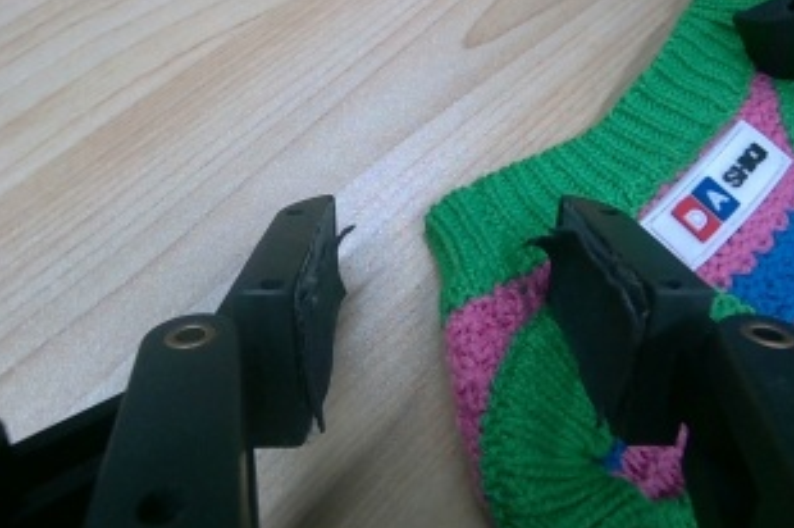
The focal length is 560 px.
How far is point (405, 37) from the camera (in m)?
0.139
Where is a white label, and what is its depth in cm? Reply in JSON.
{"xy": [713, 198], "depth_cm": 11.6}
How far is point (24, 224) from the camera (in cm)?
11.2
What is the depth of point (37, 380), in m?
0.101
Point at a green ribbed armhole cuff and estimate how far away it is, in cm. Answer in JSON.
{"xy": [615, 162], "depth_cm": 11.2}
